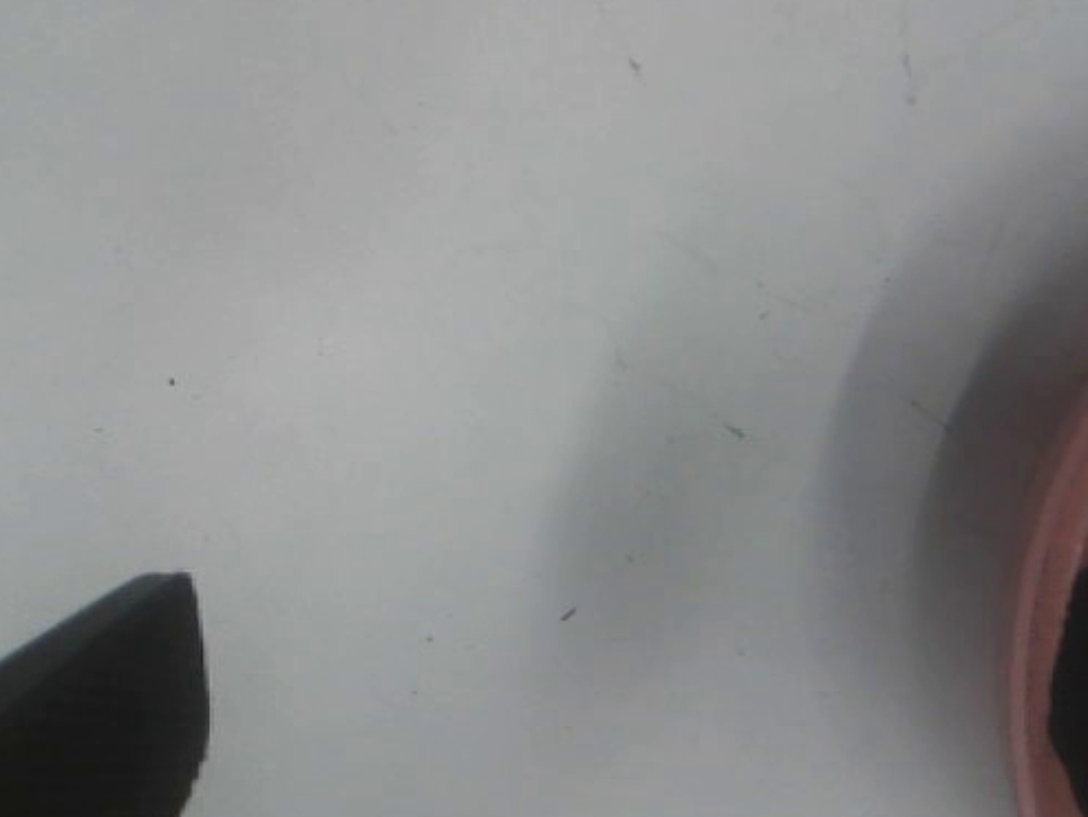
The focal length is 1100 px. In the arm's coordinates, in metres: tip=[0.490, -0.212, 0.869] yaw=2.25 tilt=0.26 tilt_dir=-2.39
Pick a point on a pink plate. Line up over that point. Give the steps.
Pink plate: at (1082, 517)
Where the gripper would land: (626, 451)
Offset right in the picture ~ 0.094 m
Offset up in the picture ~ -0.011 m
Picture right, in the arm's axes = (cos(yaw), sin(yaw)) = (cos(2.25), sin(2.25)) = (-0.628, 0.778)
Picture up, in the arm's axes = (-sin(yaw), cos(yaw)) = (-0.778, -0.628)
Move = offset right * picture right + offset up * picture up = 0.094 * (-0.628, 0.778) + (-0.011) * (-0.778, -0.628) = (-0.050, 0.080) m
Goal = tip + move = (0.490, -0.212) + (-0.050, 0.080) = (0.440, -0.132) m
Distance to move = sqrt((-0.050)**2 + 0.080**2) = 0.094 m
Already lined up (within 0.02 m)? 0.094 >= 0.02, so no
